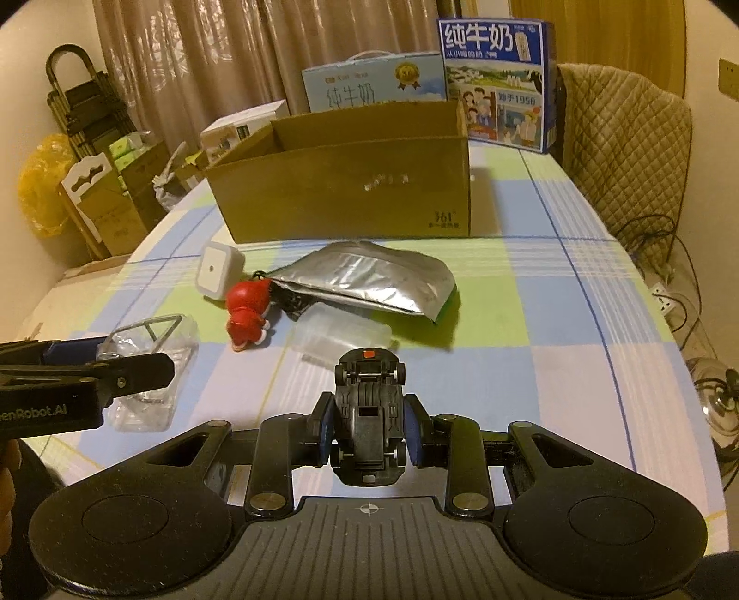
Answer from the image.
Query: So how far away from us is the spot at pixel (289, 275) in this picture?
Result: 14.3 in
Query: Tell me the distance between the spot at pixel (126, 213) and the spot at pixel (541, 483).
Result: 60.8 in
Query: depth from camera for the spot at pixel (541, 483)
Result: 2.3 in
